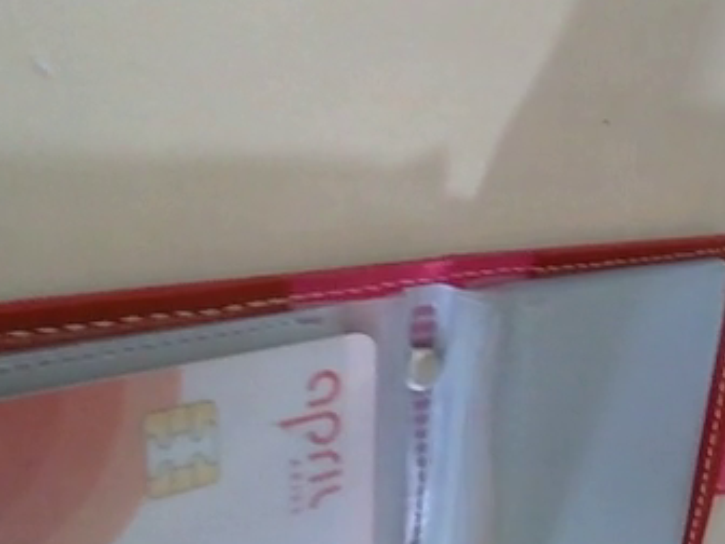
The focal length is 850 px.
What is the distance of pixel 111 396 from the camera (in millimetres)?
98

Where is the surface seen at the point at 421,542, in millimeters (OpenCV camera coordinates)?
(9, 42, 127)

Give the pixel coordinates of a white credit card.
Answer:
(126, 542)

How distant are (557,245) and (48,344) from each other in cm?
7.8

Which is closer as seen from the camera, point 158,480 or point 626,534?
point 158,480

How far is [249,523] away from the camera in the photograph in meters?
0.109

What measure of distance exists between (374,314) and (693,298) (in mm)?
67

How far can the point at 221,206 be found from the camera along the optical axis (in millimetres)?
106

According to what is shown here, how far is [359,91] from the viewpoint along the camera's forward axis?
0.368ft

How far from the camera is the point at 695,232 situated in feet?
0.512

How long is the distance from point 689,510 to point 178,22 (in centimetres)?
13.5

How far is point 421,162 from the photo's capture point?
120 millimetres

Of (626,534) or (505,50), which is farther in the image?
(626,534)

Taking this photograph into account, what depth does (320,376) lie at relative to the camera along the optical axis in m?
0.111

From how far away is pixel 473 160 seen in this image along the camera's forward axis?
4.90 inches

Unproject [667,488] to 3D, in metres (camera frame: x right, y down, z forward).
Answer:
(0.060, 0.043, 0.158)

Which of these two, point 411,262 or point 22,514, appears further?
point 411,262

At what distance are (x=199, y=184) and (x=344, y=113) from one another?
0.82 inches
